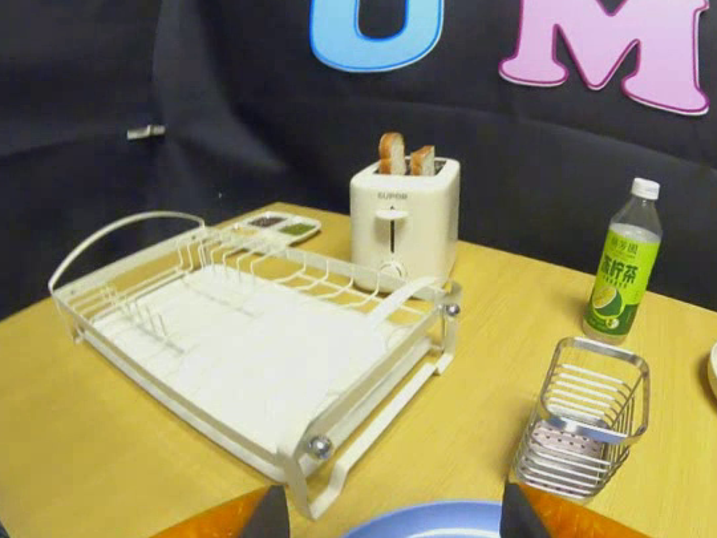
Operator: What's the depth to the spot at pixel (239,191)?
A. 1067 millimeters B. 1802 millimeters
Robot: A. 1067 millimeters
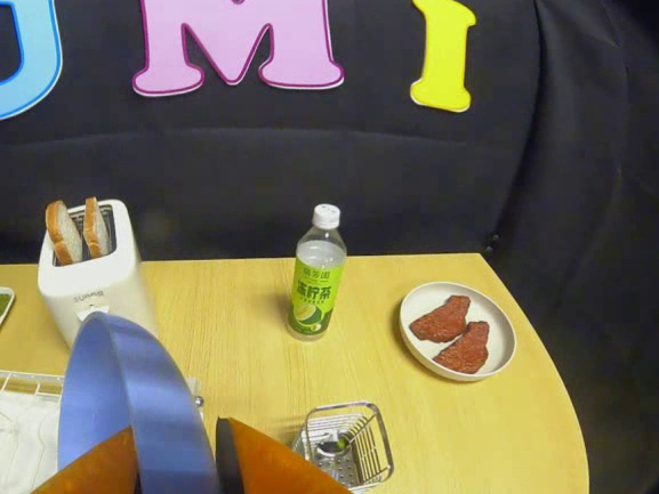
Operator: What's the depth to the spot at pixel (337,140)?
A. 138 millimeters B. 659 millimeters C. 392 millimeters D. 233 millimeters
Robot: B. 659 millimeters
